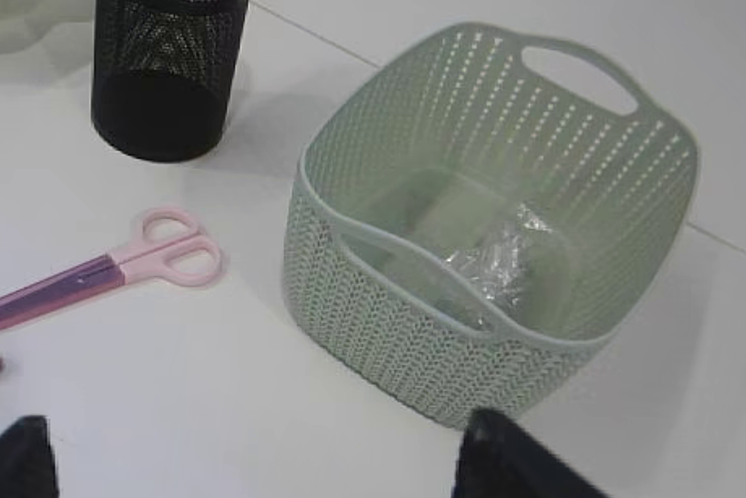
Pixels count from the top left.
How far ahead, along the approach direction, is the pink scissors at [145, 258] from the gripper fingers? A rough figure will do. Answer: Approximately 27 cm.
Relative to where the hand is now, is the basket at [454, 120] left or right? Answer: Right for the basket at [454, 120].
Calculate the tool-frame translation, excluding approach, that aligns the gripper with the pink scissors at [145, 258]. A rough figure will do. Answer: The gripper should go 5 cm left and 9 cm down.
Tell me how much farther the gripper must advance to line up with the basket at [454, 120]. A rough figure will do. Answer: Approximately 37 cm.
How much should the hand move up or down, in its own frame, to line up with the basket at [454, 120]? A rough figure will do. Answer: The gripper's vertical error to the basket at [454, 120], expressed in its own frame, is 4 cm down.
